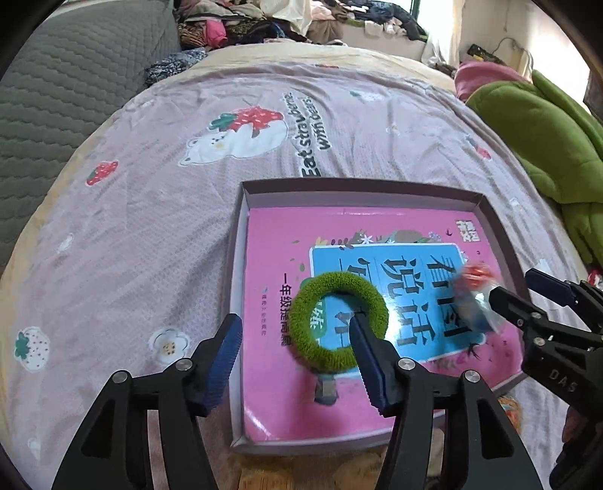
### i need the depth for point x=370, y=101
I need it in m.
Approximately 0.373 m

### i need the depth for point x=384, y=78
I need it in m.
Approximately 0.457 m

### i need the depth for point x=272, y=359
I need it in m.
Approximately 0.162 m

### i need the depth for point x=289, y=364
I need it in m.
Approximately 0.160 m

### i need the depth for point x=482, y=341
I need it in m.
Approximately 0.162 m

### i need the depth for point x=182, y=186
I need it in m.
Approximately 0.244 m

